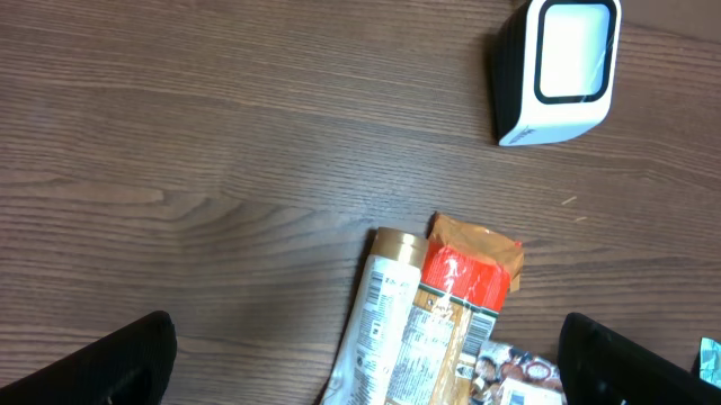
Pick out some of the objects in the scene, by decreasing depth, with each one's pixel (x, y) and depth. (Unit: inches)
1. patterned snack packet: [505, 374], 13.2 in
2. red and brown packet: [469, 270], 12.8 in
3. white tube with gold cap: [371, 344], 11.9 in

